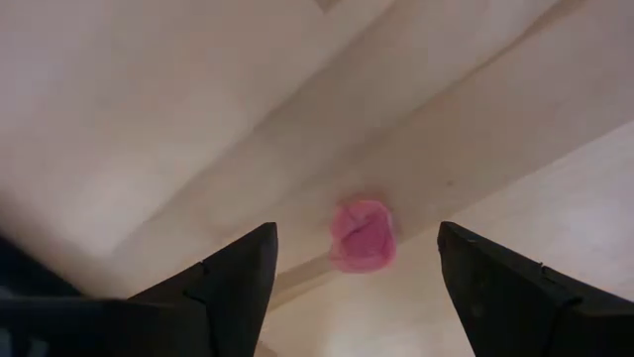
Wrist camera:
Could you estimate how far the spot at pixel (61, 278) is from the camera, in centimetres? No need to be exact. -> Roughly 17 cm
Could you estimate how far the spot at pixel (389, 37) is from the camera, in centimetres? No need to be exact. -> Roughly 11 cm
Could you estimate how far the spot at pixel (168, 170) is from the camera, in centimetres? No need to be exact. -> Roughly 14 cm
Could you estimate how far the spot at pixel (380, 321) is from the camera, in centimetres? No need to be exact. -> Roughly 17 cm
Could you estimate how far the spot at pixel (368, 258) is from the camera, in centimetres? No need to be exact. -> Roughly 14 cm
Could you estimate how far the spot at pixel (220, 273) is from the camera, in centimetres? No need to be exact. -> Roughly 7 cm
